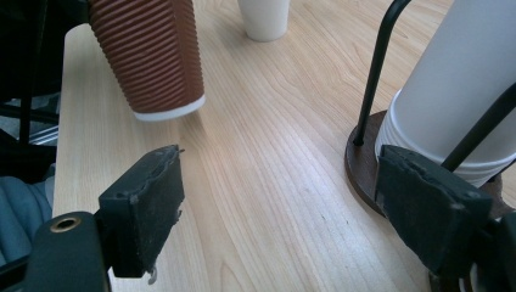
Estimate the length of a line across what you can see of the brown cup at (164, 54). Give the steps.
Real size ≈ 6.4 cm
Opposite edges: (109, 62), (197, 50)
Size in pixels = √((197 − 109)² + (62 − 50)²) = 89 px
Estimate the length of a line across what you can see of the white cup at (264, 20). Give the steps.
Real size ≈ 5.3 cm
Opposite edges: (244, 20), (286, 20)
Size in pixels = 286 − 244 = 42 px
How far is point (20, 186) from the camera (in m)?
0.268
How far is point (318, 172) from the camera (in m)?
0.221
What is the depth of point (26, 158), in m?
0.292
